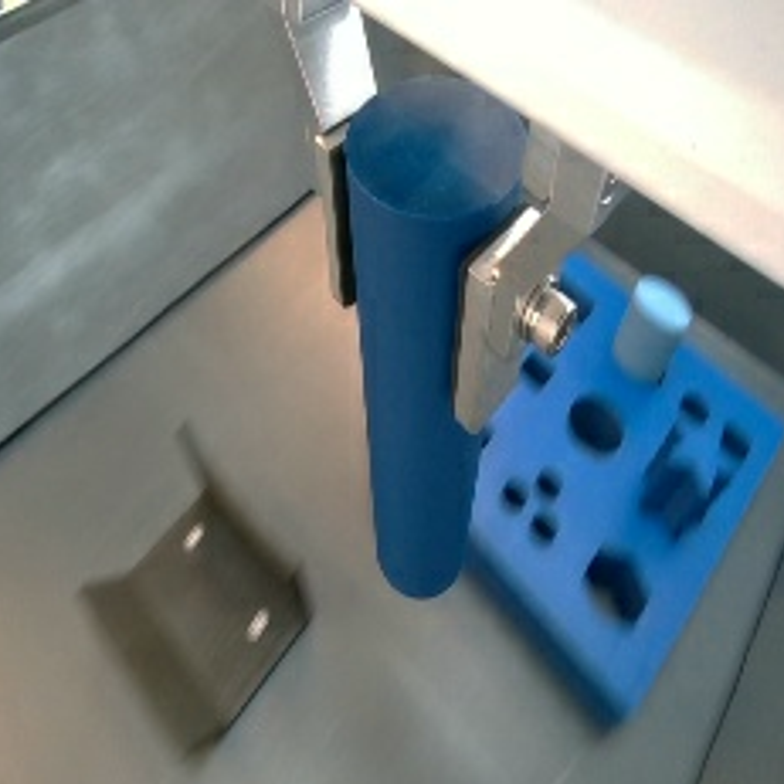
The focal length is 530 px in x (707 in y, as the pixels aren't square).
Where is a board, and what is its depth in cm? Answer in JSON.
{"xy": [673, 575], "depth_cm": 36.0}
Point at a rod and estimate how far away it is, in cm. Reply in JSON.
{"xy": [412, 358], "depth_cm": 13.4}
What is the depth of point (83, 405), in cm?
46.8
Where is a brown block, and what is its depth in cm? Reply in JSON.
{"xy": [201, 619], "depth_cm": 38.5}
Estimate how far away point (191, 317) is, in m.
0.514
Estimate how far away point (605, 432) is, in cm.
43.2
